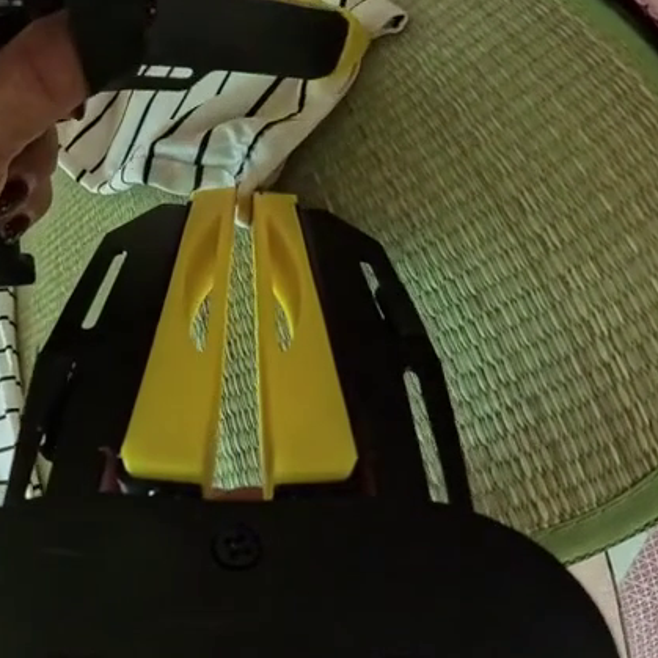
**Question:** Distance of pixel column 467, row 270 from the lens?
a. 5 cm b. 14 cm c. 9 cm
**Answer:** b

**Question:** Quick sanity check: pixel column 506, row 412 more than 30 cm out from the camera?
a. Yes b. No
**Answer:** b

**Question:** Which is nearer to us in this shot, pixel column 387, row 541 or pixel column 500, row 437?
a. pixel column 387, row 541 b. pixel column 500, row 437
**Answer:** a

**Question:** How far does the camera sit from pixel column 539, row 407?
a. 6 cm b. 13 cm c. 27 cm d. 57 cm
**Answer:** b

